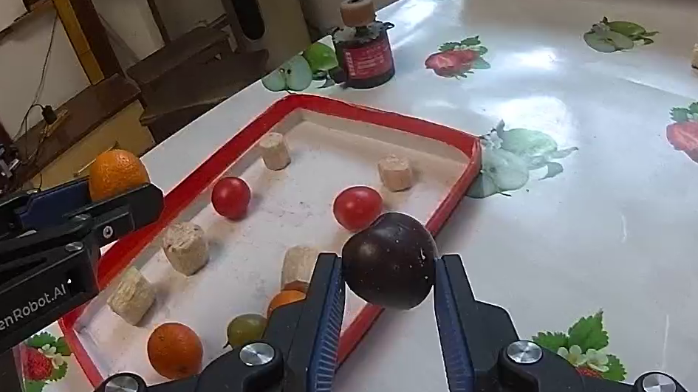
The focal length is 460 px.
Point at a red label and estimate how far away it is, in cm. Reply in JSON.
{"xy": [371, 60], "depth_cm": 45.4}
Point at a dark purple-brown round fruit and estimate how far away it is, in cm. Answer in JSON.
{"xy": [388, 263], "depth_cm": 11.8}
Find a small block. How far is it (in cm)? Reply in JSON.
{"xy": [396, 173], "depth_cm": 33.2}
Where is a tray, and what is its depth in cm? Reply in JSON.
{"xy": [338, 143], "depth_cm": 40.0}
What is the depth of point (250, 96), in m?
0.47
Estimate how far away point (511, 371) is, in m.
0.07
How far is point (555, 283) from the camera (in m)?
0.25
